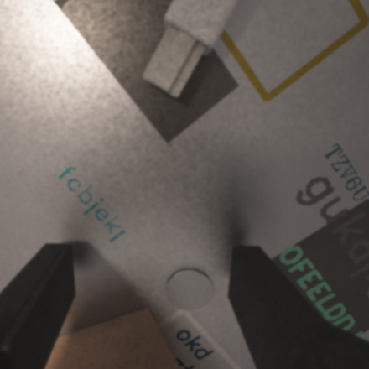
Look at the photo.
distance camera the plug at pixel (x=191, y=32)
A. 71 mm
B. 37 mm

A. 71 mm

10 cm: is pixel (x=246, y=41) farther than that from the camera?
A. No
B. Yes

A. No

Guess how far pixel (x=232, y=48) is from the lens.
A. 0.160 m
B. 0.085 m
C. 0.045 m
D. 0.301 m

B. 0.085 m

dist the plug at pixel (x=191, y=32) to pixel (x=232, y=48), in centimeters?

1.9 cm

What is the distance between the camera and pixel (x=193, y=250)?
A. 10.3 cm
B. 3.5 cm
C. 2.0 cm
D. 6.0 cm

A. 10.3 cm

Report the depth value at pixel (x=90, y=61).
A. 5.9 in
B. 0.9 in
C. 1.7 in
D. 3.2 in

D. 3.2 in

